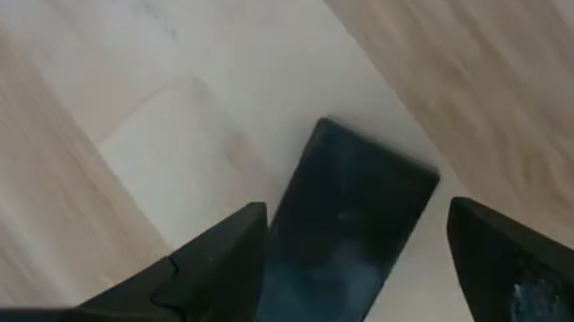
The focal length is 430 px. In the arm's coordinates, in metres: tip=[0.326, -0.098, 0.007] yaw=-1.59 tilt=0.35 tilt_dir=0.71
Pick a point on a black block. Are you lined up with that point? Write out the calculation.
Black block: at (343, 238)
Where the gripper would land: (366, 211)
Offset right in the picture ~ -0.007 m
Offset up in the picture ~ -0.008 m
Picture right, in the arm's axes = (cos(yaw), sin(yaw)) = (cos(-1.59), sin(-1.59)) = (-0.019, -1.000)
Picture up, in the arm's axes = (-sin(yaw), cos(yaw)) = (1.000, -0.019)
Move = offset right * picture right + offset up * picture up = -0.007 * (-0.019, -1.000) + (-0.008) * (1.000, -0.019) = (-0.008, 0.007) m
New position = tip + move = (0.326, -0.098) + (-0.008, 0.007) = (0.318, -0.091) m
Distance to move = sqrt((-0.008)**2 + 0.007**2) = 0.011 m
Lined up (within 0.02 m)? 0.011 < 0.02, so yes
